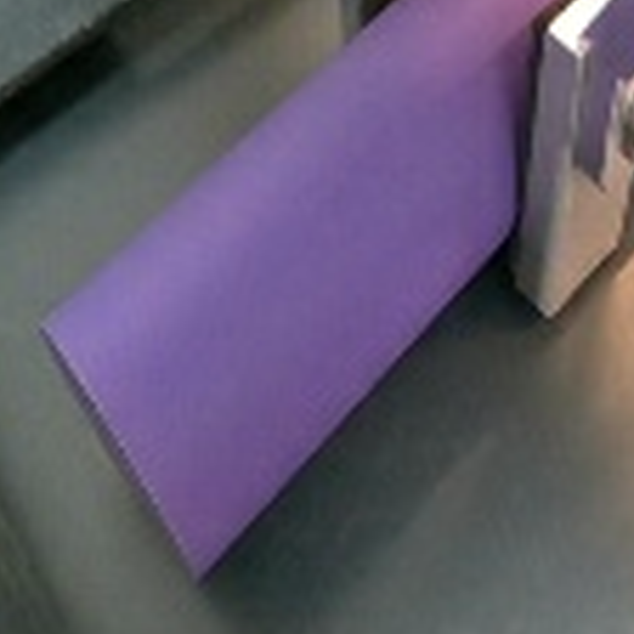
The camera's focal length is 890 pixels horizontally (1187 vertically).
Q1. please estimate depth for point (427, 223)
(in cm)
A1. 13.0 cm

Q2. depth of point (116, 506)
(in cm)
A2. 13.4 cm

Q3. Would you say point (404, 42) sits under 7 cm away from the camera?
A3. Nope

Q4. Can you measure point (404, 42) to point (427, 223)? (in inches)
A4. 0.8 in

